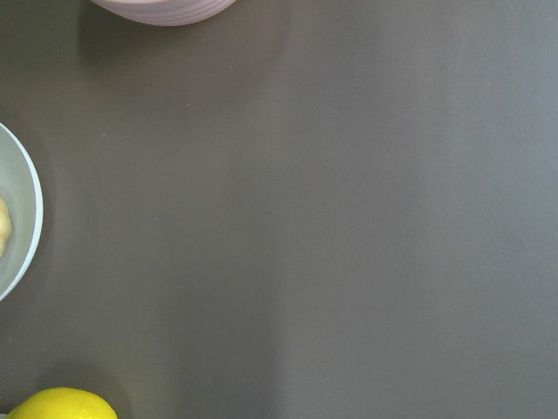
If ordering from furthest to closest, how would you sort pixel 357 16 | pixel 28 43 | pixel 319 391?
1. pixel 28 43
2. pixel 357 16
3. pixel 319 391

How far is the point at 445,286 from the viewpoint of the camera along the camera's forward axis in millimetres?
334

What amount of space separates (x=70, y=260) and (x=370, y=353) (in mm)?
276

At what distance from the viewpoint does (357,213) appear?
1.134ft

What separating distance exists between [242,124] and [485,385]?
0.976 feet

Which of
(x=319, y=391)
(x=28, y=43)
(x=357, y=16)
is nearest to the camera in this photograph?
(x=319, y=391)

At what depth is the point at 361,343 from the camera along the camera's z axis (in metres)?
0.34

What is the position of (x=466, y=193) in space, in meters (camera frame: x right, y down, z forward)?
(0.157, -0.012, 0.339)

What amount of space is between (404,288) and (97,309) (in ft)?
0.88

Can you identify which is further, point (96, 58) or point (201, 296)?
point (96, 58)

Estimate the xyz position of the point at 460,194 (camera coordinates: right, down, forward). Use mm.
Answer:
(152, -12, 339)

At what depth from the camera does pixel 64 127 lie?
1.240 ft

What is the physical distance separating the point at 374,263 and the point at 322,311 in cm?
6.0

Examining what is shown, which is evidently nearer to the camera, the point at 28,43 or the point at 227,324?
the point at 227,324

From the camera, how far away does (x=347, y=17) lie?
14.21 inches

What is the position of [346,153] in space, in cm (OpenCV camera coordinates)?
(5.8, -4.8, 35.1)

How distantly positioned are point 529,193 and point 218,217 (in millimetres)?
264

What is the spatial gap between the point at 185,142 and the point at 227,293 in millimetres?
140

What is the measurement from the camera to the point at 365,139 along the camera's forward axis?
0.35 m

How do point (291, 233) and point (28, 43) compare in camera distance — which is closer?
point (291, 233)

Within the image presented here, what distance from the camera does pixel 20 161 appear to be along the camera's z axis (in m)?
0.35

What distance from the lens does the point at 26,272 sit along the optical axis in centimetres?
36.6

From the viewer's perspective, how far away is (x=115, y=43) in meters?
0.38
